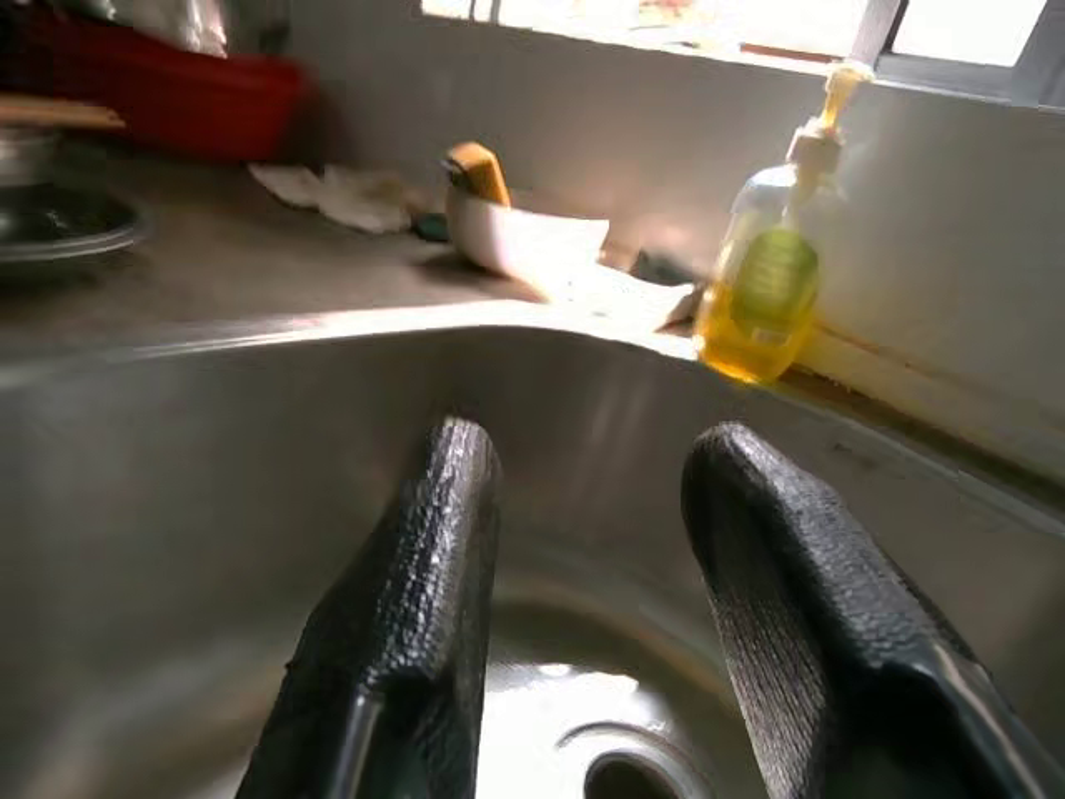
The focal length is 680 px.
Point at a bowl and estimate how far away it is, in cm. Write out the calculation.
Pixel: (530, 242)
Edge pixels: (446, 212), (597, 260)
Size in the image = √((597 − 446)² + (260 − 212)²) = 158 px
Physical size ≈ 12.0 cm
Distance from the camera = focal length × physical size / size in the image = 680 × 12.0 / 158 = 51.6 cm
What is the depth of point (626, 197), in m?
0.539
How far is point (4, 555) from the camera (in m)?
0.249
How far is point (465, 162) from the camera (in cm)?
48.3
